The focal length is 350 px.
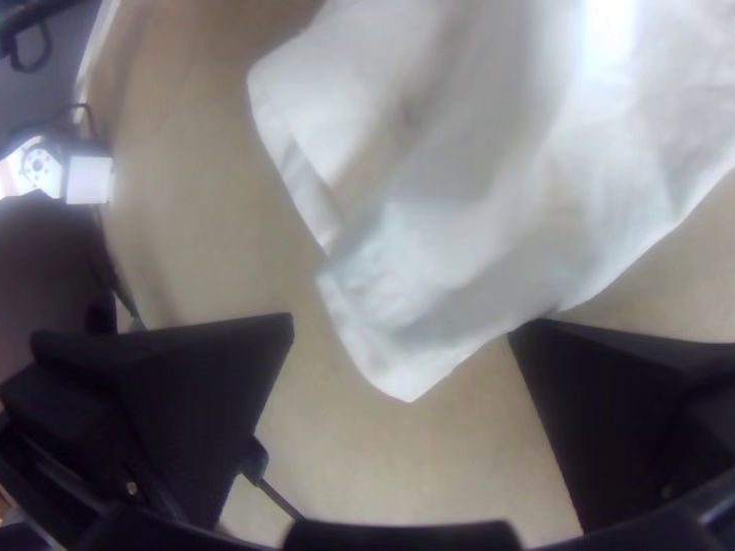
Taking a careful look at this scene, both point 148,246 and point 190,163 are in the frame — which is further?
point 148,246

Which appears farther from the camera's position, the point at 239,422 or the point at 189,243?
the point at 189,243

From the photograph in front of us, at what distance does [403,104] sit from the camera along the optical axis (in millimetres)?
119

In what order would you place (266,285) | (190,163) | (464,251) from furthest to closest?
(190,163), (266,285), (464,251)

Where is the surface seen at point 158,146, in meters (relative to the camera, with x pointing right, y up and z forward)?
(-0.171, 0.096, 0.231)

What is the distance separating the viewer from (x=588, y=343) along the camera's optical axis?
63 millimetres

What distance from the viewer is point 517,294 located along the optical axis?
10.3 cm

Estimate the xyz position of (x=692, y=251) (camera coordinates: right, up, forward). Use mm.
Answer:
(102, 4, 75)

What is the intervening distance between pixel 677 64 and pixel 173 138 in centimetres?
29.2

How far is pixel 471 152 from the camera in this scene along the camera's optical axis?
0.11 meters

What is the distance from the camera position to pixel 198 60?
19.2 cm

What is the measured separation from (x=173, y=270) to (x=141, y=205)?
82 millimetres

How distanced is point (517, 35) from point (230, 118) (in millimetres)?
156

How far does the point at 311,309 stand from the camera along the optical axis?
0.527 feet

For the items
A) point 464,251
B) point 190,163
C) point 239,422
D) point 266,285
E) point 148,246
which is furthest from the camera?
point 148,246

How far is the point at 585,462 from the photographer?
0.06 metres

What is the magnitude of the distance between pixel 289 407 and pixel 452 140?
0.16 m

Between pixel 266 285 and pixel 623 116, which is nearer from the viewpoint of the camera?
pixel 623 116

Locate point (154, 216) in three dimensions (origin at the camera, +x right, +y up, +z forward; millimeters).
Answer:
(-174, 42, 244)

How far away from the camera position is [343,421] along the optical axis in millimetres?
164

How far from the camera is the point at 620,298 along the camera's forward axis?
9.2 cm

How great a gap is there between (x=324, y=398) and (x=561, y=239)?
13.1cm

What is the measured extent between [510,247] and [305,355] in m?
0.11
